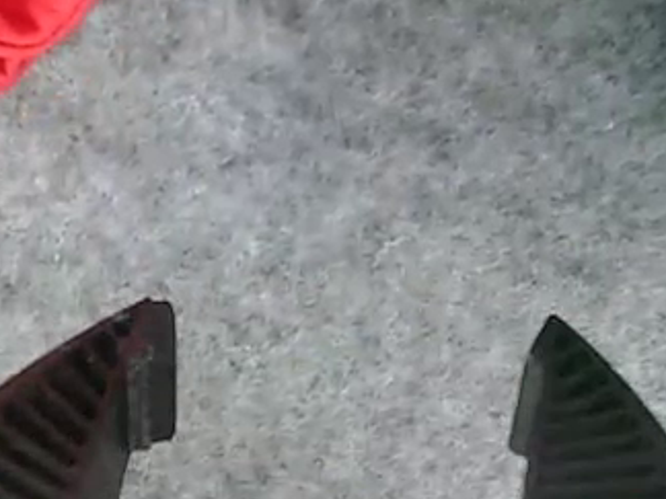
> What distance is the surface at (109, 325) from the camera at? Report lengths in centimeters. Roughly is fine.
Roughly 12 centimeters
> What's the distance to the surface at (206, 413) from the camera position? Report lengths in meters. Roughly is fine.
Roughly 0.18 meters
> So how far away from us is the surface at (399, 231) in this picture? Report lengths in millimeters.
Roughly 170 millimeters
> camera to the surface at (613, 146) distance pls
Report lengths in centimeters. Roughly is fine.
Roughly 17 centimeters
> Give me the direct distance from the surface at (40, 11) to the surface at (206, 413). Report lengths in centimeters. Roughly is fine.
Roughly 8 centimeters
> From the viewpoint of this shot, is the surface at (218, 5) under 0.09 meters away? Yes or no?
No
